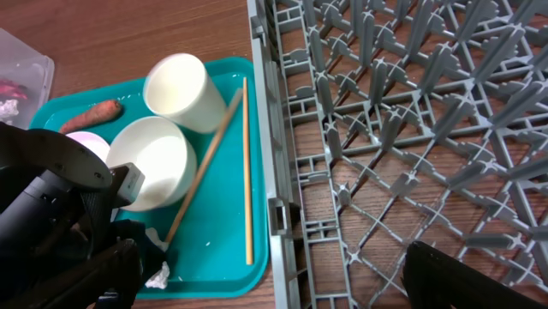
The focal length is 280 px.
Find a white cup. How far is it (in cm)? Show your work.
Position in the image: (183, 99)
Endpoints: (149, 74), (225, 107)
Span in the image = √((225 − 149)² + (107 − 74)²) = 83 px
Physical span ≈ 9.5 cm
Distance from the camera = focal length × physical span / span in the image = 280 × 9.5 / 83 = 32.0 cm
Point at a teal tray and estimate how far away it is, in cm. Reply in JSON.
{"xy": [206, 252], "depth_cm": 33.1}
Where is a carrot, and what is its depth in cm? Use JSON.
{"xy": [105, 111], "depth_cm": 41.2}
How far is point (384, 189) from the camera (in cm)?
29.5
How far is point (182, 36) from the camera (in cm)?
44.9
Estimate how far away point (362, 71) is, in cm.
33.0
